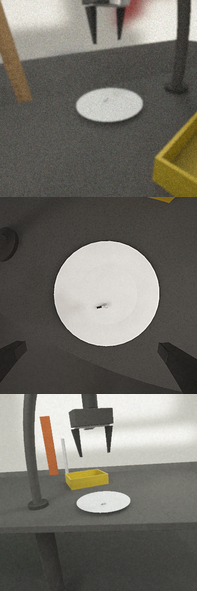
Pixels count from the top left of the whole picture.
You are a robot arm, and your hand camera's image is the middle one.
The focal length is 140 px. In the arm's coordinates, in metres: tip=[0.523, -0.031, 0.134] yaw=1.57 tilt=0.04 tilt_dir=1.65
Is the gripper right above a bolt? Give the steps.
Bolt: at (102, 306)
Spot straight below the gripper: (94, 302)
Gap right in the image ≈ 0.018 m
Gap up in the image ≈ -0.007 m
Image right, in the arm's axes = (cos(yaw), sin(yaw)) = (cos(1.57), sin(1.57)) = (0.001, 1.000)
Image up, in the arm's axes = (-sin(yaw), cos(yaw)) = (-1.000, 0.001)
Move = gap right × image right + gap up × image up = 0.018 × (0.001, 1.000) + (-0.007) × (-1.000, 0.001) = (0.007, 0.018) m
New position = tip + move = (0.523, -0.031) + (0.007, 0.018) = (0.530, -0.013) m
Distance to move = √(0.007² + 0.018²) = 0.019 m
Lined up (within 0.02 m)? 0.019 < 0.02, so yes
